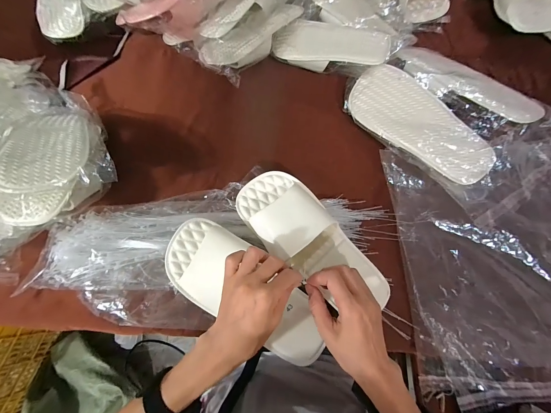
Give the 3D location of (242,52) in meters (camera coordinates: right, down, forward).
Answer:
(-0.065, -0.298, 0.466)

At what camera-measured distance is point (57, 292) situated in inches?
14.78

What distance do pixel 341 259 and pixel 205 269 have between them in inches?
8.00

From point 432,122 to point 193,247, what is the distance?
0.450 m

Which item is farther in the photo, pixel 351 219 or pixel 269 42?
pixel 269 42

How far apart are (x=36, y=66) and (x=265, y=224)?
64.9 centimetres

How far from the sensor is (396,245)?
387 millimetres

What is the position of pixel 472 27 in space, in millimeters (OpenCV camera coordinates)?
(474, -433, 581)

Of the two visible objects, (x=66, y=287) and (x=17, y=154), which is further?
(x=66, y=287)

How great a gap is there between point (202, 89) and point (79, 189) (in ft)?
1.001

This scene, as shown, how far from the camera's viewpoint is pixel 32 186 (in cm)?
30.5

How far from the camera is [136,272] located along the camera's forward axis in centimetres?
36.7

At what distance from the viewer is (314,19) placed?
19.92 inches

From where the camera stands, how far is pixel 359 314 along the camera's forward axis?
258 mm

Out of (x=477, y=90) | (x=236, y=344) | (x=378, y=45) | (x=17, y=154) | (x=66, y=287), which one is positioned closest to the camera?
(x=236, y=344)

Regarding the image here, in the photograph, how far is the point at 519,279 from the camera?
14.14 inches

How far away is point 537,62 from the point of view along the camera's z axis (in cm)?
53.9

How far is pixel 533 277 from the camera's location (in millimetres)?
365

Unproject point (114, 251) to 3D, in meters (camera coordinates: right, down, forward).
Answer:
(-0.252, 0.070, 0.376)

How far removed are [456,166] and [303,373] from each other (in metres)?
0.470

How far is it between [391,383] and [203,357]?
202 mm

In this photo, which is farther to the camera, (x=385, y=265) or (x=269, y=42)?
(x=269, y=42)

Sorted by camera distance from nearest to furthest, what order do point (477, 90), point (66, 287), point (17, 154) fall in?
point (17, 154)
point (66, 287)
point (477, 90)
